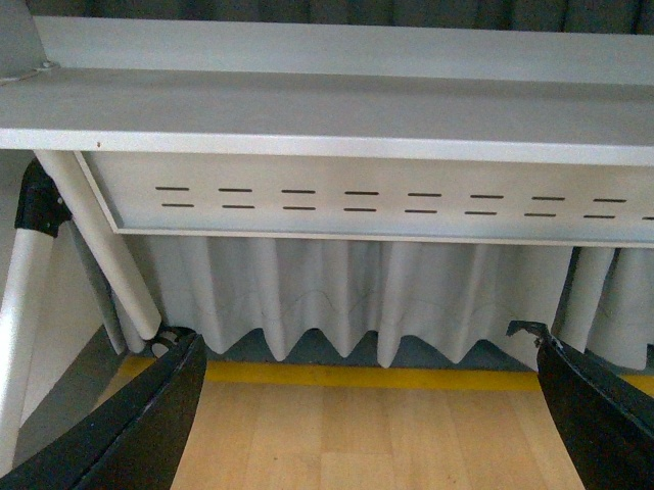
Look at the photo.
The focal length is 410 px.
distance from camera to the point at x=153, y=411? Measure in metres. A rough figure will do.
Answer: 0.08
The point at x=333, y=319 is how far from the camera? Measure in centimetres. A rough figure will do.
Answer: 80
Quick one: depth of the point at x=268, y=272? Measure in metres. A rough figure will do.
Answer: 0.72
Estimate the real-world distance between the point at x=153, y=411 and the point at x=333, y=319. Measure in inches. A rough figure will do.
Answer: 29
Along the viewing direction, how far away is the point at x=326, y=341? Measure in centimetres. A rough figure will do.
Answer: 86
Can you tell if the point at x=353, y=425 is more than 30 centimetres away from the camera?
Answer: Yes.
